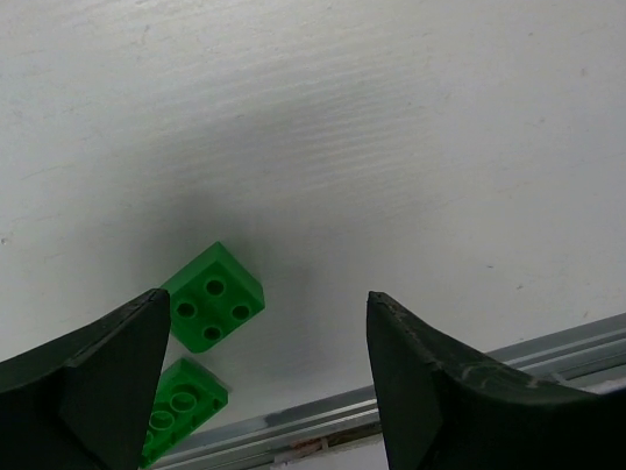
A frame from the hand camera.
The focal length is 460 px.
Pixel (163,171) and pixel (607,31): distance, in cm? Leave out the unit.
18.9
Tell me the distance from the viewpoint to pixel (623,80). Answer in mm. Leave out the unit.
203
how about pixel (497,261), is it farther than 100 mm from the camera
Yes.
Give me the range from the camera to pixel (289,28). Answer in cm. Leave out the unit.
17.3
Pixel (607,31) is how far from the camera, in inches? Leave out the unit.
7.6
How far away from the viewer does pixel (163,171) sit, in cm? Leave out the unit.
18.5
